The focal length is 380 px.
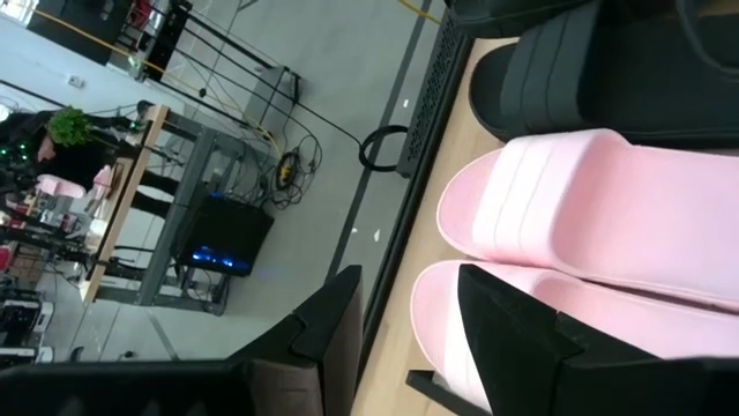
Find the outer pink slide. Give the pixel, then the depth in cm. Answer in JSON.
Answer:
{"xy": [624, 318], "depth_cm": 20.9}

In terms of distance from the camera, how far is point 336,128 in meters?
2.365

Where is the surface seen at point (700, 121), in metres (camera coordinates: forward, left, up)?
(0.218, -0.193, 0.053)

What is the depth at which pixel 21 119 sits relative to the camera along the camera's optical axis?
2.096 m

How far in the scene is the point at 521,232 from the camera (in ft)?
0.767

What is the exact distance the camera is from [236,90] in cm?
311.5

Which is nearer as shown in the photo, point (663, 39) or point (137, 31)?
point (663, 39)

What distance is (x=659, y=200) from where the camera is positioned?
21.5 centimetres

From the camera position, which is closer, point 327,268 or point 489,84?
point 489,84

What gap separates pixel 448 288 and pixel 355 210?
5.757 feet

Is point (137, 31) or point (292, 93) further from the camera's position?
point (292, 93)

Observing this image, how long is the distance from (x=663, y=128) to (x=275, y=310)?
2284 mm

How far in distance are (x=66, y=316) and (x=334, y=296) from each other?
275.93 inches

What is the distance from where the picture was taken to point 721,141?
0.211 m

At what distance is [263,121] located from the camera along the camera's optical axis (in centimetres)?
297.2

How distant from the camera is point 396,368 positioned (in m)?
0.506

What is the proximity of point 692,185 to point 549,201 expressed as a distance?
0.075 m

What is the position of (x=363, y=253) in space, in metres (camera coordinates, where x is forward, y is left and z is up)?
(1.897, 0.047, -0.212)
